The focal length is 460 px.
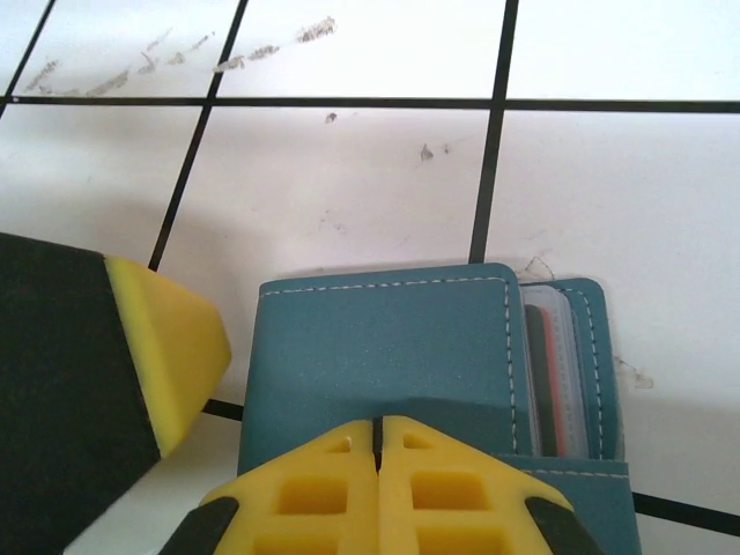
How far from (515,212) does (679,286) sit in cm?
4.0

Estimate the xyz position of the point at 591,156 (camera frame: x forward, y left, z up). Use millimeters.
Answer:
(116, -57, 32)

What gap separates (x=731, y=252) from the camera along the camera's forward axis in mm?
102

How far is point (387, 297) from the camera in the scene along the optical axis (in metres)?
0.095

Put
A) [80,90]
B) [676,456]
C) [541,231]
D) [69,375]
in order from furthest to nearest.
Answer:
[80,90]
[541,231]
[676,456]
[69,375]

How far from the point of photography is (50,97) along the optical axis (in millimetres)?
170

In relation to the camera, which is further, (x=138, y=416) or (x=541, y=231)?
(x=541, y=231)

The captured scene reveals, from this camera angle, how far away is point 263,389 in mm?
102

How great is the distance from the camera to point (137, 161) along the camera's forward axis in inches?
5.89

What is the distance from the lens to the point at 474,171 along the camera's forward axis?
122 millimetres

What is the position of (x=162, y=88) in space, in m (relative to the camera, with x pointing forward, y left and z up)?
(0.158, 0.072, 0.068)

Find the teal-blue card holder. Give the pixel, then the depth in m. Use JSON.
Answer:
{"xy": [380, 347], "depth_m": 0.094}

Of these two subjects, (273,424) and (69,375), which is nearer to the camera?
(69,375)

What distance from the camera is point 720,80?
0.115 metres

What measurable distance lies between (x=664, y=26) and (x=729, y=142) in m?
0.039

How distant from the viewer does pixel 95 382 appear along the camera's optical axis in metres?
0.074

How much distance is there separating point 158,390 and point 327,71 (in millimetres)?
107

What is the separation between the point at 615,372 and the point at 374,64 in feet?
0.359
